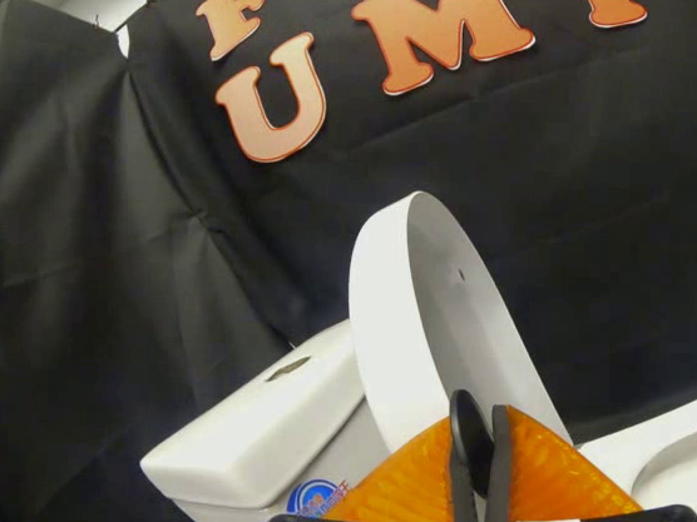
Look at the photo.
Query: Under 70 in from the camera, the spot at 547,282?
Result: yes
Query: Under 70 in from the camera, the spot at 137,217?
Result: yes
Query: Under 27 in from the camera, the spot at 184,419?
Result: no
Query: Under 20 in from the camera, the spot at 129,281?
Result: no
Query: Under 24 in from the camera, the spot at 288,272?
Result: no
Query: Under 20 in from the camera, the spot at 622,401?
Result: no
